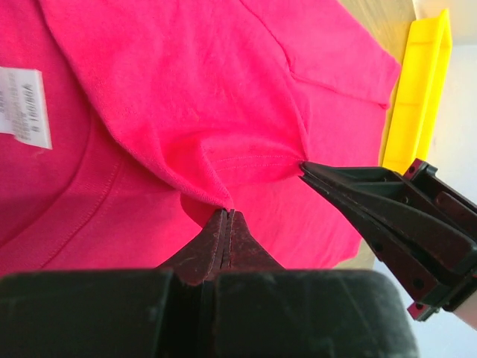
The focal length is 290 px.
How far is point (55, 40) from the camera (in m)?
0.122
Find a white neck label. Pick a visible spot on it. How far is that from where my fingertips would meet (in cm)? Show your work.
Where the fingertips would meet: pixel (229, 215), depth ≈ 14.9 cm
White neck label: pixel (22, 104), depth ≈ 9.4 cm
Forward = object depth − fingertip depth = 9.4 − 14.9 = -5.5 cm
Right of the fingertips ≈ -6.5 cm
Down from the fingertips ≈ -4.2 cm
Straight-line distance = √(forward² + right² + down²) = √((-5.5)² + (-6.5)² + (-4.2)²) = 9.5 cm
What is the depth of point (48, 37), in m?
0.121
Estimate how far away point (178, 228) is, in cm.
20.1
